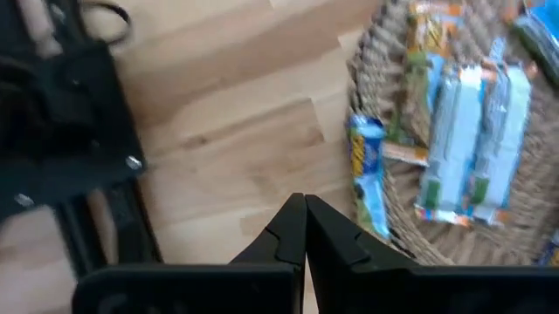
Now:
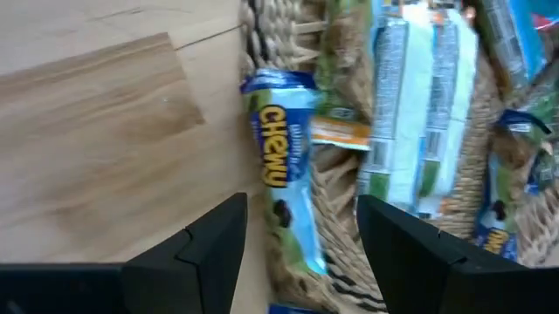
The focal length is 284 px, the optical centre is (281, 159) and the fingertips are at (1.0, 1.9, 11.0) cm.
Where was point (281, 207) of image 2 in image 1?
[358, 188]
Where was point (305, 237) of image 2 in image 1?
[374, 210]
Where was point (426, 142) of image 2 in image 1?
[478, 165]
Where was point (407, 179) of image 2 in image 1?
[455, 187]
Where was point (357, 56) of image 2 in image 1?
[415, 107]
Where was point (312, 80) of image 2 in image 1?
[380, 122]
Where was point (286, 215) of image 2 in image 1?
[360, 192]
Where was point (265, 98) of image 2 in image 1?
[355, 132]
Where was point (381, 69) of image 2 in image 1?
[437, 113]
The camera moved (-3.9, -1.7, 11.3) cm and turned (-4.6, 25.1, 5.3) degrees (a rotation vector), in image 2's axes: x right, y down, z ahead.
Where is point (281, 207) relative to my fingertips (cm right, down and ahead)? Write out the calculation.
Same point in image 1: (358, 188)
Lens distortion: small
Without the rotation = (358, 188) rotated by (4.6, -25.1, -5.3) degrees = (233, 163)
Parallax in x = 233 − 281 = -48 px
Pixels from centre = 233 − 281 = -48 px
Depth = (focal length × move right − pixels from centre × move ahead) / parallax = (284 × (-3.9) − (-48) × 11.3) / (-48) = (-1107.6 − (-542.4)) / (-48) = -565.2 / (-48) = 11.8 cm
Right of the camera = (x − centre x) × depth / focal length = (281 − 281) × 11.8 / 284 = 0.0 cm
Down from the camera = (y − centre y) × depth / focal length = (207 − 159) × 11.8 / 284 = 2.0 cm
Offset = (right, down, depth) − fingertips = (0.0, 2.0, 11.8) − (1.0, 1.9, 11.0) = (-1.0, 0.1, 0.8) cm
Between the fingers? maybe
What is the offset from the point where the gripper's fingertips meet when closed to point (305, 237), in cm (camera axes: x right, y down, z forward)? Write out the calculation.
Same point in image 1: (374, 210)
Lens distortion: small
Without the rotation = (374, 210) rotated by (4.6, -25.1, -5.3) degrees = (249, 182)
Parallax in x = 249 − 305 = -56 px
Pixels from centre = 249 − 281 = -32 px
Depth = (focal length × move right − pixels from centre × move ahead) / parallax = (284 × (-3.9) − (-32) × 11.3) / (-56) = (-1107.6 − (-361.6)) / (-56) = -746 / (-56) = 13.3 cm
Right of the camera = (x − centre x) × depth / focal length = (305 − 281) × 13.3 / 284 = 1.1 cm
Down from the camera = (y − centre y) × depth / focal length = (237 − 159) × 13.3 / 284 = 3.7 cm
Offset = (right, down, depth) − fingertips = (1.1, 3.7, 13.3) − (1.0, 1.9, 11.0) = (0.1, 1.8, 2.3) cm
Between the fingers? no
